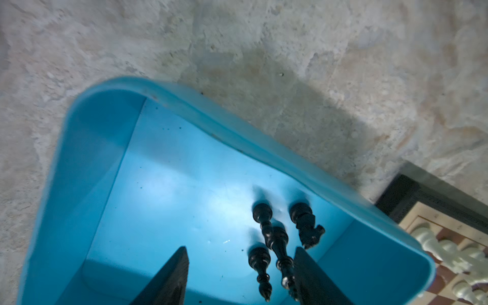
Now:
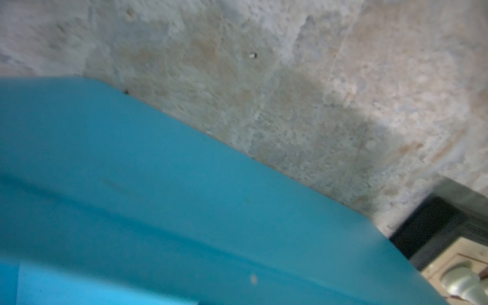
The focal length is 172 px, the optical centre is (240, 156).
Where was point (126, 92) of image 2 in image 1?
[202, 93]
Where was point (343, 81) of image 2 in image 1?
[335, 91]
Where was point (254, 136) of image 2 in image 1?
[278, 125]
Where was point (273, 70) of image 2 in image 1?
[293, 83]
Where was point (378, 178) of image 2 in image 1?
[361, 159]
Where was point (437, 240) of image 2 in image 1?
[402, 204]
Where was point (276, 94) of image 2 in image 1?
[294, 99]
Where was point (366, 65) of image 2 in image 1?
[349, 83]
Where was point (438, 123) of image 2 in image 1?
[397, 122]
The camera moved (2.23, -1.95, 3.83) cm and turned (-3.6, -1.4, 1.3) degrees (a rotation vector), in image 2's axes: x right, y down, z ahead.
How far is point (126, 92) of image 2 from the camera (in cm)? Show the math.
Match in image 1: (202, 93)
Lens distortion: small
Without the rotation = (202, 93) rotated by (3.6, 1.4, -1.3) degrees = (204, 82)
Disparity in x = 204 - 126 = 78 px
Pixels from centre = 204 - 240 = -36 px
Depth = (focal length * move right - pixels from centre * move ahead) / disparity = (172 * 2.23 - (-36) * 3.83) / 78 = (383.56 - (-137.88)) / 78 = 521.44 / 78 = 6.7 cm
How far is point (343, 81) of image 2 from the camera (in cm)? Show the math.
Match in image 1: (335, 91)
Lens distortion: small
Without the rotation = (335, 91) rotated by (3.6, 1.4, -1.3) degrees = (342, 75)
Disparity in y = 75 - 81 = -6 px, too small to triangulate
Estimated depth: about 7.2 cm
